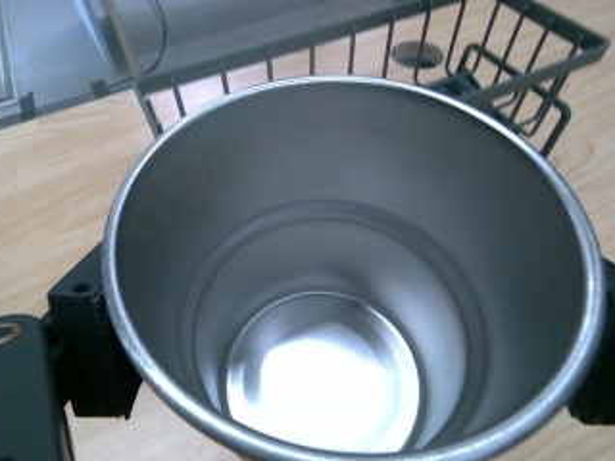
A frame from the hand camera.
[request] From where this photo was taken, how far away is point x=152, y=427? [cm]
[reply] 20.8cm
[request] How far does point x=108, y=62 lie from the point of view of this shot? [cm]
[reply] 157.6cm
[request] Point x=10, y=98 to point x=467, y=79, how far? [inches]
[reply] 66.5in
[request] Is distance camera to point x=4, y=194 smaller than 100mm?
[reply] Nope
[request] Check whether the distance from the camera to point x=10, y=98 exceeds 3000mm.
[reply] Nope
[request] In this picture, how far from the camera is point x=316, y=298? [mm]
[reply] 132mm
